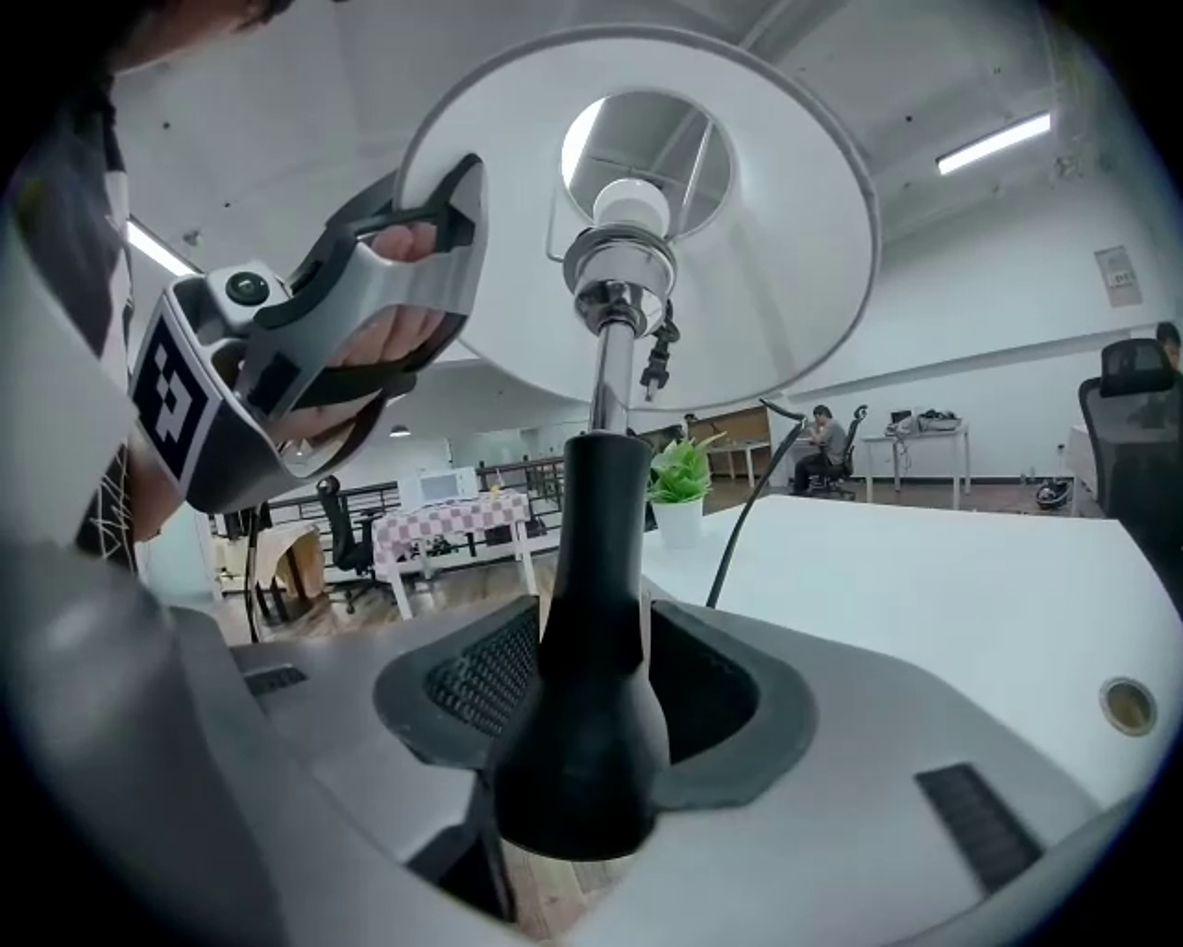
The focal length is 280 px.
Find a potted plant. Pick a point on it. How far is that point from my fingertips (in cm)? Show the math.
Where the fingertips would meet: pixel (577, 596), depth ≈ 10.7 cm
Potted plant: pixel (679, 481), depth ≈ 54.7 cm
Ahead = object depth − fingertip depth = 54.7 − 10.7 = 44.0 cm
Right of the fingertips ≈ 17.7 cm
Down from the fingertips ≈ -1.8 cm
Straight-line distance = √(ahead² + right² + down²) = √(44.0² + 17.7² + (-1.8)²) = 47.5 cm
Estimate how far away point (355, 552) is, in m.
1.831
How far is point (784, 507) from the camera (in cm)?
70.3
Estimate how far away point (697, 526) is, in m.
0.551
